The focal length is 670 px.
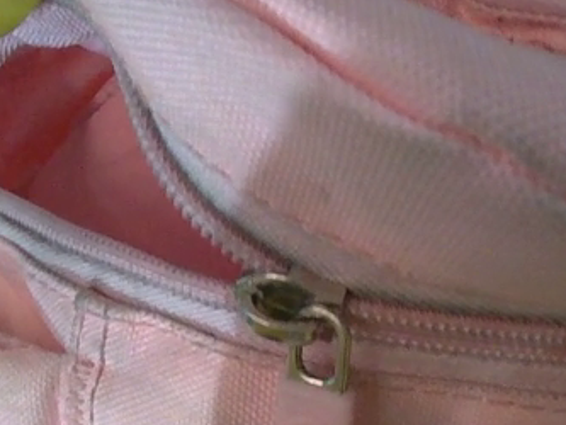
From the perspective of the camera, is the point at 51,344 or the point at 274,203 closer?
the point at 274,203

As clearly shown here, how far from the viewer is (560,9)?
0.090 meters

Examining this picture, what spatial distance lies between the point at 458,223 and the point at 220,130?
0.090 feet

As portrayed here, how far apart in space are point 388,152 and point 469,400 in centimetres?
3.8

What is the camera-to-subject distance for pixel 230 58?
6.7cm

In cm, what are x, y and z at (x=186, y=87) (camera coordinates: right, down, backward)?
(-1.0, -1.3, -6.8)

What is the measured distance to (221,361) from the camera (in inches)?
3.59

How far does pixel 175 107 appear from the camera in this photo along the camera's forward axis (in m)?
0.071

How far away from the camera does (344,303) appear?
0.265 ft

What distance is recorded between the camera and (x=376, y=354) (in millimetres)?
84

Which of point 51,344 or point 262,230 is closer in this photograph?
point 262,230

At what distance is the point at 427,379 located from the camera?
8.5 cm

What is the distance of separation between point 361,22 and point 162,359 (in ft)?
0.182

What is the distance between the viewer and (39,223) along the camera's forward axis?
105mm

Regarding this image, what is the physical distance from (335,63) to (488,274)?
3.0cm

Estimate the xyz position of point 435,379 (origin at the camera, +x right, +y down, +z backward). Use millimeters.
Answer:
(20, 22, -85)

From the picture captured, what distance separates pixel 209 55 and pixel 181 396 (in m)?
0.051

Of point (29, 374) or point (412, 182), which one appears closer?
point (412, 182)

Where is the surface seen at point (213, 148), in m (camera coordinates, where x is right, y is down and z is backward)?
(-0.008, -0.007, -0.075)

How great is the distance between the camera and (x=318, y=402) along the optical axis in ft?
0.266

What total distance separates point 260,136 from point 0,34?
43 millimetres
